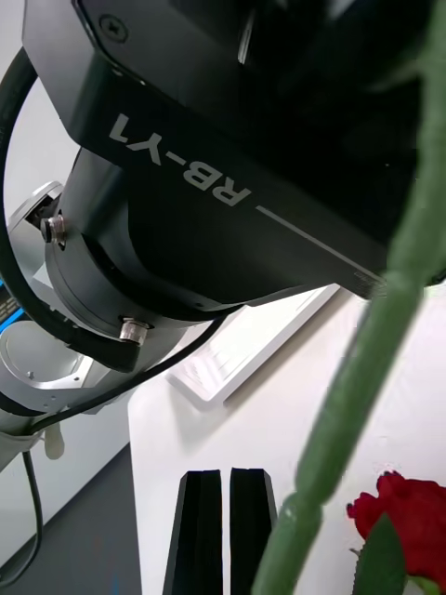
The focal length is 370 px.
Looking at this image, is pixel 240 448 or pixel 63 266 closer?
pixel 63 266

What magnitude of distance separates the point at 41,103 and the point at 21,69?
7.290 ft

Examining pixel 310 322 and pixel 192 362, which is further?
pixel 192 362

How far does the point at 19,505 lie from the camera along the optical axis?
2.401 m

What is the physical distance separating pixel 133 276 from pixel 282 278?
0.160ft

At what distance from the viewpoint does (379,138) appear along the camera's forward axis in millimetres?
79

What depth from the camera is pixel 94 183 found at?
0.103 metres

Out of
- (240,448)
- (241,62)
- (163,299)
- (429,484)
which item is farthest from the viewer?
(240,448)

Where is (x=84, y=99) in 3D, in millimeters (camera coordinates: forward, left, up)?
(64, 24, 35)

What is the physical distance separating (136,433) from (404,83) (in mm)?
823

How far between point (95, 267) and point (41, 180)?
84.62 inches

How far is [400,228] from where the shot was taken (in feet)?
0.289

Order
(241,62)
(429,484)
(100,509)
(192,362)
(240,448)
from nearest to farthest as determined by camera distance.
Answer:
(241,62)
(429,484)
(240,448)
(192,362)
(100,509)

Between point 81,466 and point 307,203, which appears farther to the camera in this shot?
point 81,466

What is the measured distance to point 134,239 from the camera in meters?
0.099

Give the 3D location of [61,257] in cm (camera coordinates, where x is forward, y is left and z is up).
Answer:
(15.0, 6.5, 1.7)

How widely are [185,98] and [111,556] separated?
2210 millimetres

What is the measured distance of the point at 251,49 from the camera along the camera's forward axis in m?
0.074

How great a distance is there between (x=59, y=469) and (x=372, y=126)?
282.6 centimetres

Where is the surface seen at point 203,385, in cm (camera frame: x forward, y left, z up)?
(67.3, 2.8, -15.9)

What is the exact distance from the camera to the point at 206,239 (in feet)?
0.305

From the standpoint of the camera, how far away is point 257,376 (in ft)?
2.042

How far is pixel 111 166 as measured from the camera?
90 mm
